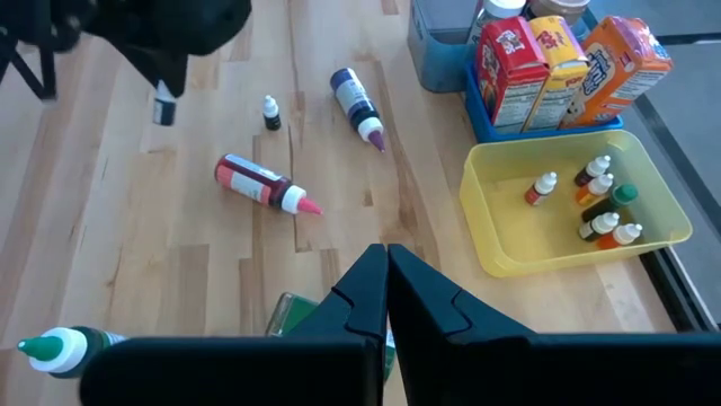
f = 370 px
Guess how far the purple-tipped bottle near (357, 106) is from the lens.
roughly 424 mm

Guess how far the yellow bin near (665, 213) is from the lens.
roughly 343 mm

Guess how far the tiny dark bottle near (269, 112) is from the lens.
roughly 418 mm

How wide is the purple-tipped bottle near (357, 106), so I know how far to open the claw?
roughly 35 mm

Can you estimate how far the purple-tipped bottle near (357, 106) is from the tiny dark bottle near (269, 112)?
roughly 101 mm

